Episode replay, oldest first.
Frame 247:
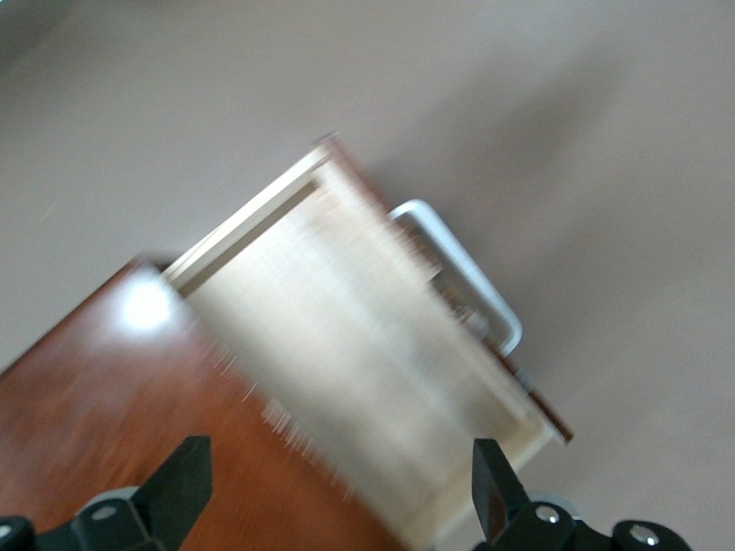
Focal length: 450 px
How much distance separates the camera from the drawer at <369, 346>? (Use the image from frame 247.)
Roughly 416 mm.
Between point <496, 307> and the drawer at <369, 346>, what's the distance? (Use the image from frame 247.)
Looks like 182 mm.
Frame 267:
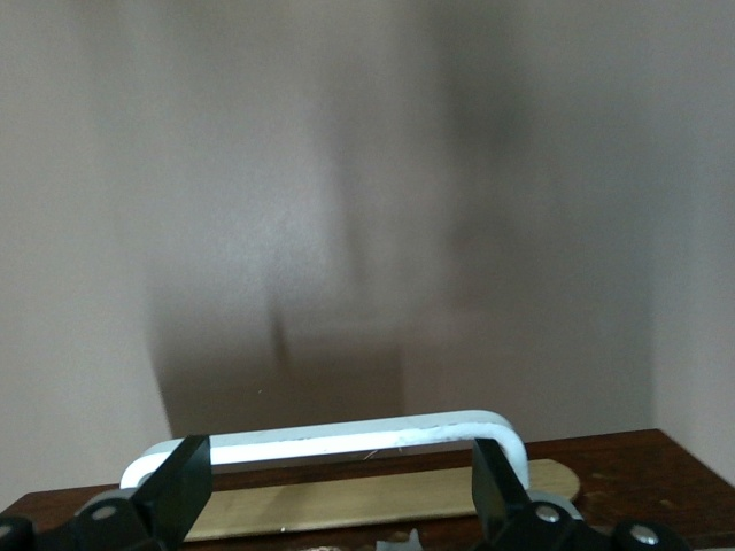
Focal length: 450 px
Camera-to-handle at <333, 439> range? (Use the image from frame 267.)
The handle at <333, 439> sits about 162 mm away.
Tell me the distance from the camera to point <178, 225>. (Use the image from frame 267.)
I'd say 301 mm.
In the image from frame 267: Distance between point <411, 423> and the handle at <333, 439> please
It's about 30 mm.
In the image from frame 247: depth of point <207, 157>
Roughly 510 mm.
